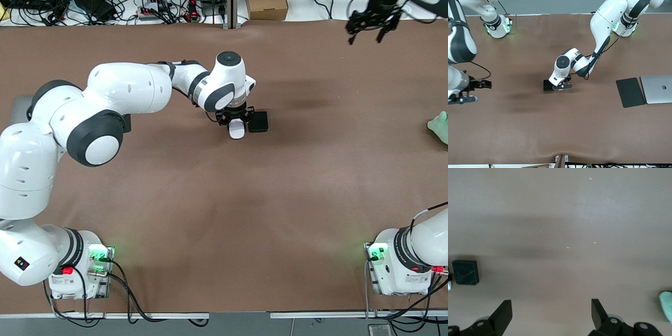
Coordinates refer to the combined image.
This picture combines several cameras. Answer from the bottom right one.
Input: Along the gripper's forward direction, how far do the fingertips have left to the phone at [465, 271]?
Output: The phone at [465, 271]: 0.275 meters.
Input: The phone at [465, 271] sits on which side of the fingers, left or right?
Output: Easy: left.
